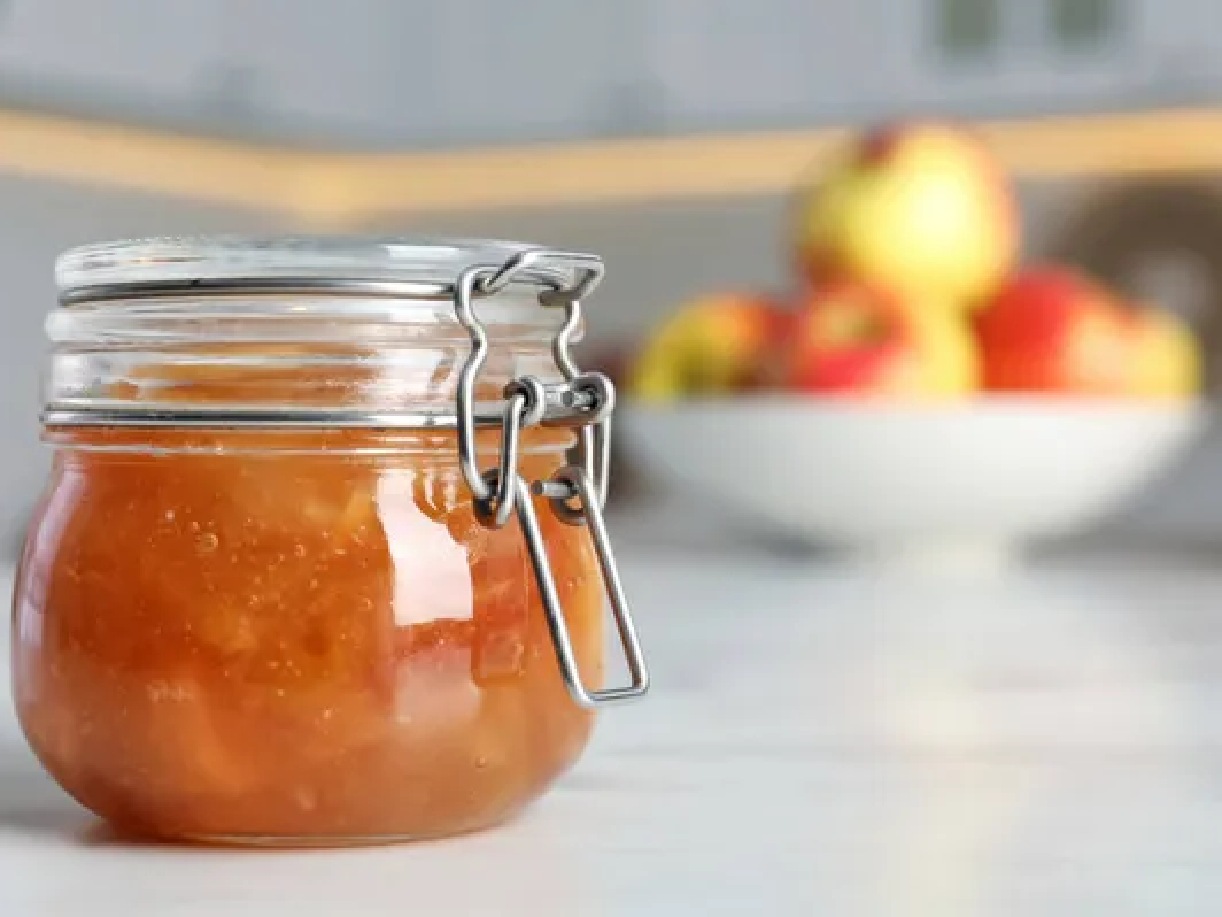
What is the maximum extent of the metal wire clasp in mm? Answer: Around 82 millimetres
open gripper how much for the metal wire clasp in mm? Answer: Around 26 millimetres
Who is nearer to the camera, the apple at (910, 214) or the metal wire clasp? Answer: The metal wire clasp
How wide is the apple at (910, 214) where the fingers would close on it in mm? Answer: Around 83 millimetres
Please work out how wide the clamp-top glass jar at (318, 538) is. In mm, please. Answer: Around 112 millimetres
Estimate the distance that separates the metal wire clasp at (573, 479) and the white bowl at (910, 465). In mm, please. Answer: Around 535 millimetres
